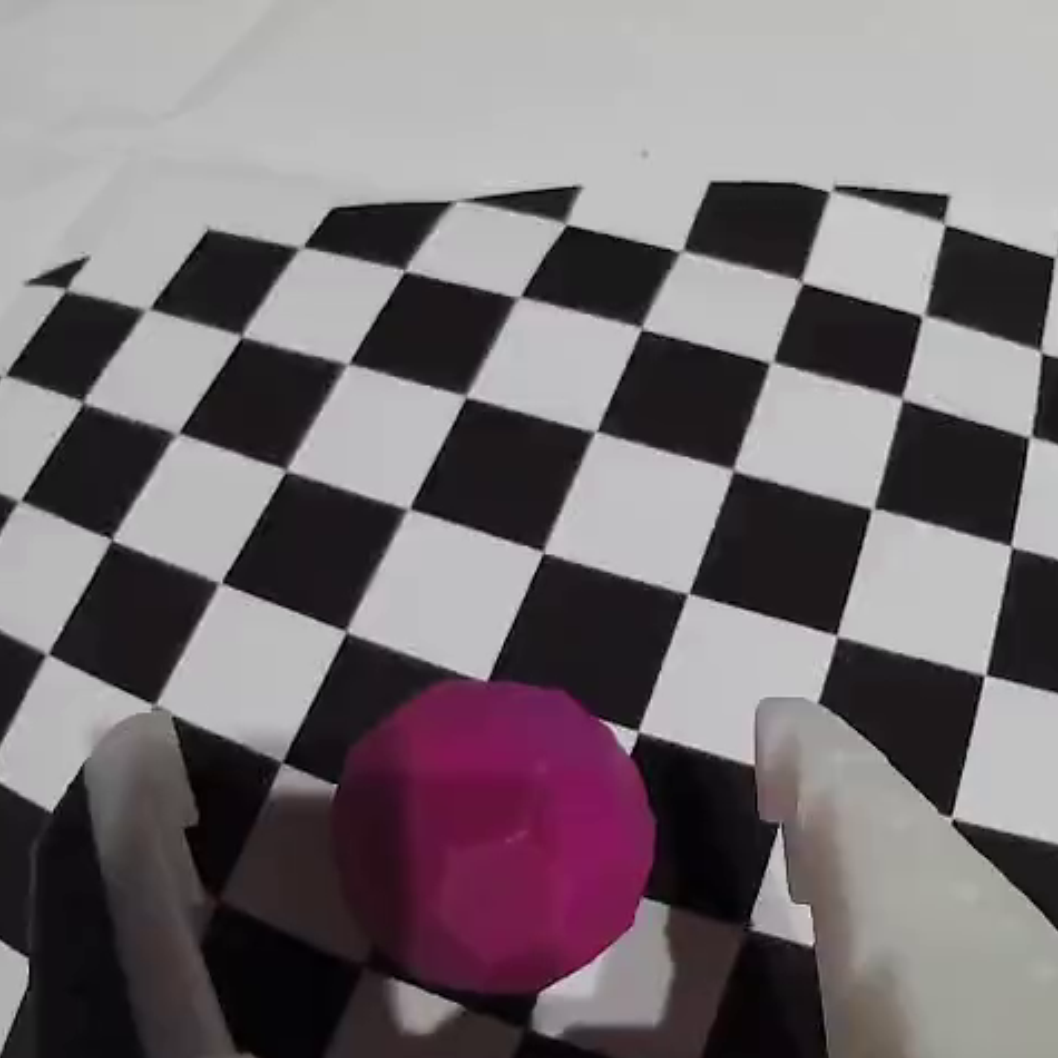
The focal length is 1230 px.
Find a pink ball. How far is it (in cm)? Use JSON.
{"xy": [491, 818], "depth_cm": 11.1}
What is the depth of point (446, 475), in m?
0.17
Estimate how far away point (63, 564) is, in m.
0.16
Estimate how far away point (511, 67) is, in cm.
21.9
